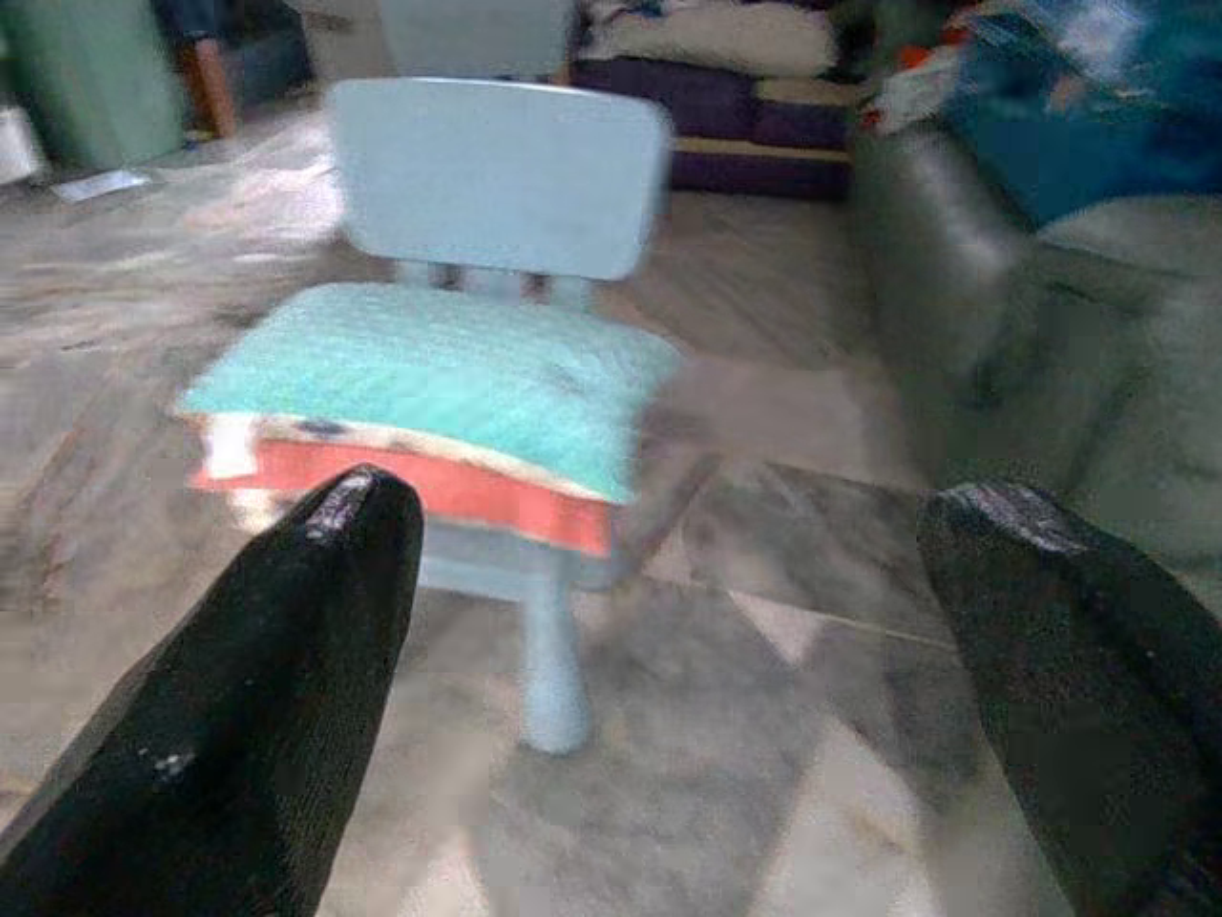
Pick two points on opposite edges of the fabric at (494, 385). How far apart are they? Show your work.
Real span ≈ 41.3 cm
Endpoints: (244, 334), (637, 415)
Span in pixels = sqrt((637 - 244)^2 + (415 - 334)^2) = 401 px
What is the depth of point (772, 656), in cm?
106.0
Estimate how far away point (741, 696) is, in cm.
101.0
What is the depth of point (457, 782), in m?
0.91
